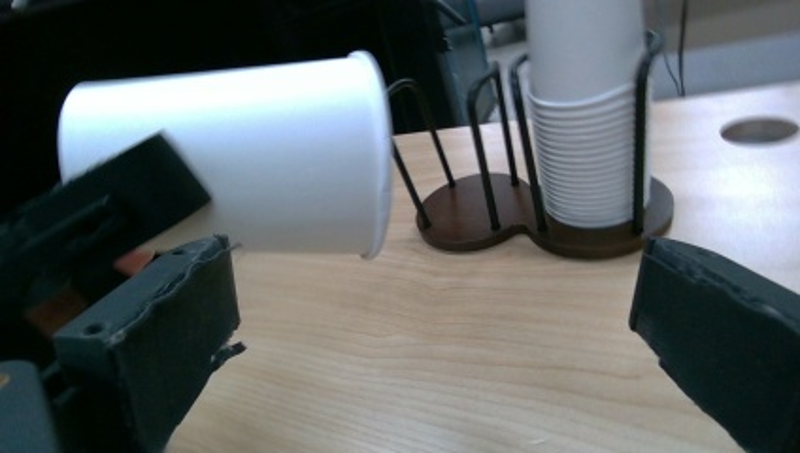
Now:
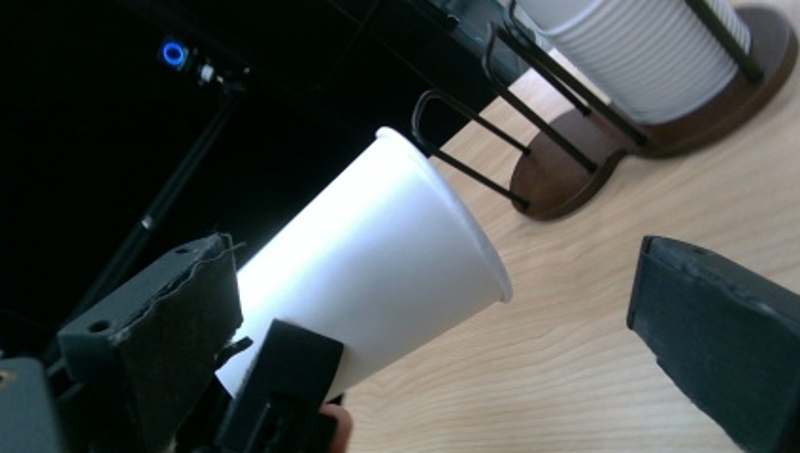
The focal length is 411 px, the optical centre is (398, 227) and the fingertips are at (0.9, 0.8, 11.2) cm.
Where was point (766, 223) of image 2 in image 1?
[590, 334]
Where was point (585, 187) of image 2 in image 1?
[482, 238]
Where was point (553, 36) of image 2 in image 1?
[536, 105]
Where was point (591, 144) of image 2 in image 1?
[505, 208]
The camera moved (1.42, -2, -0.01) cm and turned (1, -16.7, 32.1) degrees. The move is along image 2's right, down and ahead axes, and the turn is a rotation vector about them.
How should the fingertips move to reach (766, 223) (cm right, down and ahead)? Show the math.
In image 1: (590, 334)
Lens distortion: small
Without the rotation = (590, 334) rotated by (-1, 16.7, -32.1) degrees = (799, 182)
Shift in y = 182 - 223 = -41 px
Pixels from centre = 182 - 227 = -45 px
Depth = (focal length · move down - pixels from centre · move ahead) / shift = (411 · (-2) - (-45) · (-0.01)) / (-41) = (-822 - 0.45) / (-41) = -822.45 / (-41) = 20.1 cm
Right of the camera ≈ 18.3 cm
Down from the camera ≈ -0.2 cm
From the fingertips = (right, down, depth) - fingertips = (18.3, -0.2, 20.1) - (0.9, 0.8, 11.2) = (17.4, -1.0, 8.9) cm
Between the fingers? no
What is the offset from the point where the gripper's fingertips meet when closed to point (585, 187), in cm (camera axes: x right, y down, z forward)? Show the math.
In image 1: (482, 238)
Lens distortion: small
Without the rotation = (482, 238) rotated by (-1, 16.7, -32.1) degrees = (606, 160)
Shift in y = 160 - 187 = -27 px
Pixels from centre = 160 - 227 = -67 px
Depth = (focal length · move down - pixels from centre · move ahead) / shift = (411 · (-2) - (-67) · (-0.01)) / (-27) = (-822 - 0.67) / (-27) = -822.67 / (-27) = 30.5 cm
Right of the camera = (x - centre x) · depth / focal length = (585 - 398) · 30.5 / 411 = 13.9 cm
Down from the camera = (y - centre y) · depth / focal length = (187 - 227) · 30.5 / 411 = -3.0 cm
From the fingertips = (right, down, depth) - fingertips = (13.9, -3.0, 30.5) - (0.9, 0.8, 11.2) = (13.0, -3.8, 19.3) cm
Between the fingers? no
